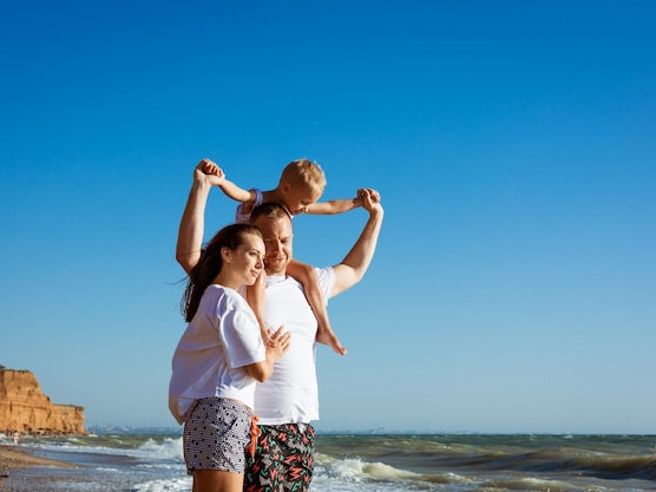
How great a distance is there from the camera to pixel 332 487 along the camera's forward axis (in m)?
13.4

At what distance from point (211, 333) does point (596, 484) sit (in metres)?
14.7

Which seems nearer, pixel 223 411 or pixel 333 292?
pixel 223 411

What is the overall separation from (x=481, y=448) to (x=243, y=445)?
2921cm

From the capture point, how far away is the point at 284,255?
9.26 feet

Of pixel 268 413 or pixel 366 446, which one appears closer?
pixel 268 413

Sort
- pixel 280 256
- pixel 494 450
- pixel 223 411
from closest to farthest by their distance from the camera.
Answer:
pixel 223 411, pixel 280 256, pixel 494 450

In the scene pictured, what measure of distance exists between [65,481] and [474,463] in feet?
40.5

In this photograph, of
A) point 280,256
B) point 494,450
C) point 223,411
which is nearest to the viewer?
point 223,411

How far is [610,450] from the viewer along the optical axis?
28.5 metres

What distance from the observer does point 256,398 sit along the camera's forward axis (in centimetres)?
263

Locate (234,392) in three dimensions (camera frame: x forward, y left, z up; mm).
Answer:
(2420, 280, -436)

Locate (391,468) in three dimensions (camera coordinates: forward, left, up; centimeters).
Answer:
(1859, -144, -510)

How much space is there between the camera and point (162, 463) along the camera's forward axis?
865 inches

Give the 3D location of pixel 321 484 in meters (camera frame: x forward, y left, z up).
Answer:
(14.16, 0.11, -4.15)

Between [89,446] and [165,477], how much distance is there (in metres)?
24.4

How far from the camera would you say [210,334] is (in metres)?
2.46

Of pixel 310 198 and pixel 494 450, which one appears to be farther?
pixel 494 450

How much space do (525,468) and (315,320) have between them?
18702 millimetres

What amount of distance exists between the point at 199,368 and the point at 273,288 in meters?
0.45

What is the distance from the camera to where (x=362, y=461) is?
70.3 ft

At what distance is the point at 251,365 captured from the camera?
2414 millimetres

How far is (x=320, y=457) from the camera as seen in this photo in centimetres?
2230
